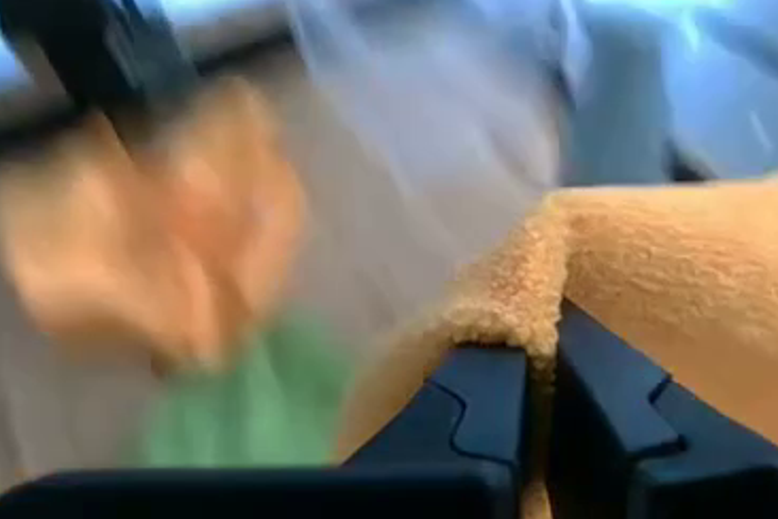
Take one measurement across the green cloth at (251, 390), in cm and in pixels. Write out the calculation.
True size ≈ 12.4 cm
Endpoints: (166, 390), (345, 390)
Size in pixels = 345 - 166 = 179 px
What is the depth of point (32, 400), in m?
0.462
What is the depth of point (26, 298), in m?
0.487
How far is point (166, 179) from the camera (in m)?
0.565
